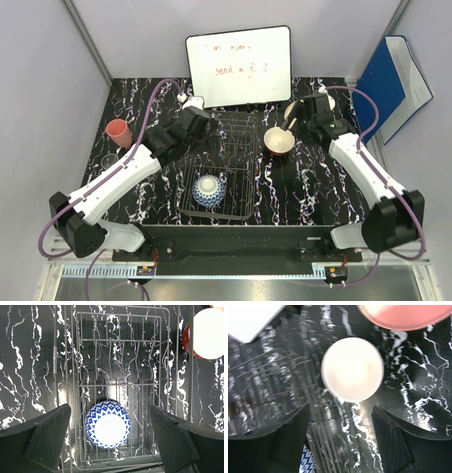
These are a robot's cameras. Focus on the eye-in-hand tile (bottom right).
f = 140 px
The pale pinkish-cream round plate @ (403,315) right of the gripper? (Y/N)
Y.
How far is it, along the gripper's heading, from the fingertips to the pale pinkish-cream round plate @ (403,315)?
7.1 inches ahead.
